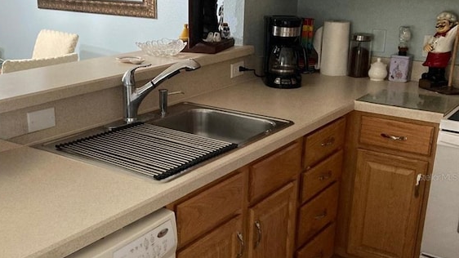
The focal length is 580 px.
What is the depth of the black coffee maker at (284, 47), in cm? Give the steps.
Edge pixels: (286, 16), (283, 88)
Actual size ≈ 35.3 cm
Size in pixels = √((286 - 283)² + (88 - 16)²) = 72 px
Depth = focal length × actual size / size in pixels = 580 × 35.3 / 72 = 284.4 cm
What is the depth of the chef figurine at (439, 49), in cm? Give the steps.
Edge pixels: (448, 11), (429, 88)
Actual size ≈ 38.2 cm
Size in pixels = √((448 - 429)² + (88 - 11)²) = 79 px
Depth = focal length × actual size / size in pixels = 580 × 38.2 / 79 = 280.5 cm
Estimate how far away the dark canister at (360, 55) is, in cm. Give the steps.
Edge pixels: (362, 32), (357, 78)
Actual size ≈ 24.1 cm
Size in pixels = √((362 - 357)² + (78 - 32)²) = 46 px
Depth = focal length × actual size / size in pixels = 580 × 24.1 / 46 = 303.9 cm
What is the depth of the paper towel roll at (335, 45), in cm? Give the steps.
Edge pixels: (336, 20), (332, 77)
Actual size ≈ 30.2 cm
Size in pixels = √((336 - 332)² + (77 - 20)²) = 57 px
Depth = focal length × actual size / size in pixels = 580 × 30.2 / 57 = 307.3 cm
